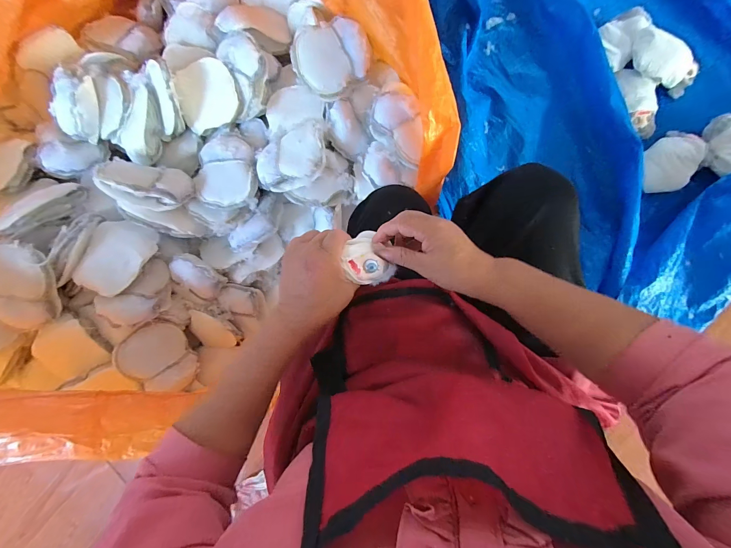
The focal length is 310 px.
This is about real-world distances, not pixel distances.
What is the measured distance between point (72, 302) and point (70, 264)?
0.109m

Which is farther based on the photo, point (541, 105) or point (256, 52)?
point (541, 105)

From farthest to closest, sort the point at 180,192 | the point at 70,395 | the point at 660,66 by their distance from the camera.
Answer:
1. the point at 660,66
2. the point at 180,192
3. the point at 70,395

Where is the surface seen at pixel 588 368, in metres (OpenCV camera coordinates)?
(0.215, 0.092, 0.303)

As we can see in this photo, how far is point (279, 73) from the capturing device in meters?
0.782

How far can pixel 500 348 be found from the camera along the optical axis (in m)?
0.388

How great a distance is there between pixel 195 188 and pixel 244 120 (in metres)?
0.199

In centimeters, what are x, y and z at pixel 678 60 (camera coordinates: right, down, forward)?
(73.4, -50.1, 73.6)

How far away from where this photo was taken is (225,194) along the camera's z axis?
0.714 m

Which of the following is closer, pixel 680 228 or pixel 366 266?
pixel 366 266

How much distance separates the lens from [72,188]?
27.45 inches

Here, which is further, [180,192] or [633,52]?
[633,52]

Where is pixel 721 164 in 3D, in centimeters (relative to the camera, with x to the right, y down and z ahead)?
(82.2, -25.4, 72.6)

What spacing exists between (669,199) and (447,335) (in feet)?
2.536

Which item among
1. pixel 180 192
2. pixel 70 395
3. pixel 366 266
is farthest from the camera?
pixel 180 192

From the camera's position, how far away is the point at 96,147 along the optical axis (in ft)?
2.459

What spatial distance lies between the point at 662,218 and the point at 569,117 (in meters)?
0.337

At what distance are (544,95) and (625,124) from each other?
0.674 feet

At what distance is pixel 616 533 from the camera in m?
0.169

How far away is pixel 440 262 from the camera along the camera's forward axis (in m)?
0.336

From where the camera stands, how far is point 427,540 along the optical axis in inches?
6.66

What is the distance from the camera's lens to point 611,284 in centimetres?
73.0

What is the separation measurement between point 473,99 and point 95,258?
3.222 feet
